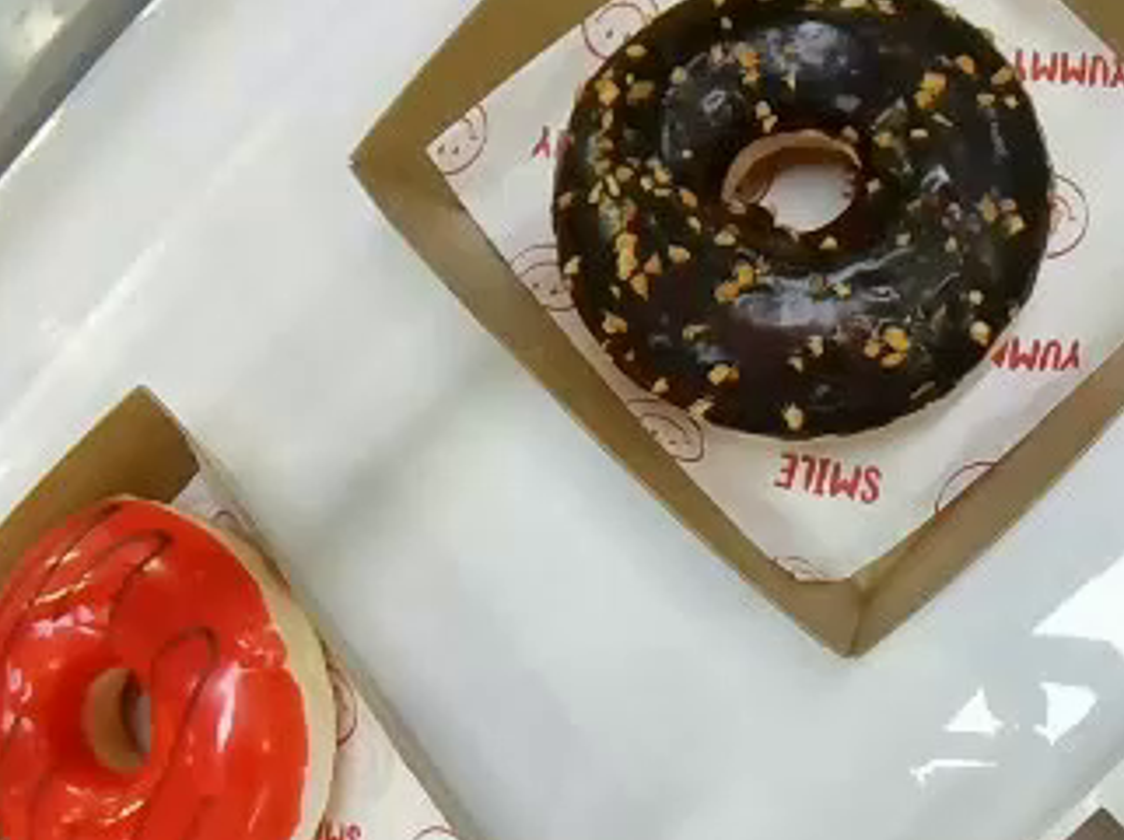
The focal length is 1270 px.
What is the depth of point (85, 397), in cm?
28.4
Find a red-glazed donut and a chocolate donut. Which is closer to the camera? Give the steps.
Red-glazed donut: pixel (134, 593), depth: about 24.0 cm
Chocolate donut: pixel (779, 330), depth: about 21.6 cm
Compare the depths: 21.6 < 24.0
Closer to the camera: chocolate donut
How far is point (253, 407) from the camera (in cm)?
27.6
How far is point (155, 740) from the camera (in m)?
0.238
